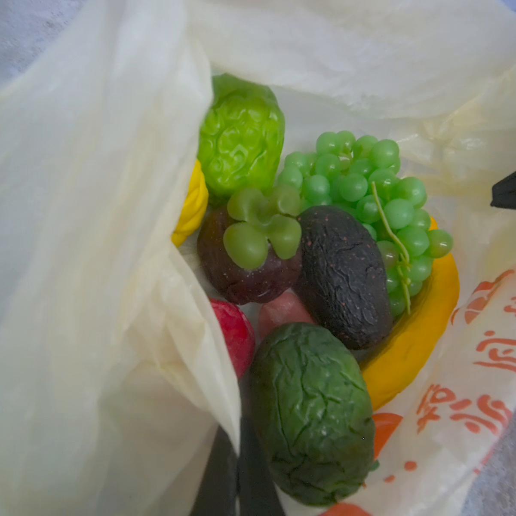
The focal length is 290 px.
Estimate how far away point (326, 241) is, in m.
0.15
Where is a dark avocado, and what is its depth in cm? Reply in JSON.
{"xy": [340, 287], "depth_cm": 14.4}
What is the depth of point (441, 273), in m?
0.19
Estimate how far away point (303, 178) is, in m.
0.19
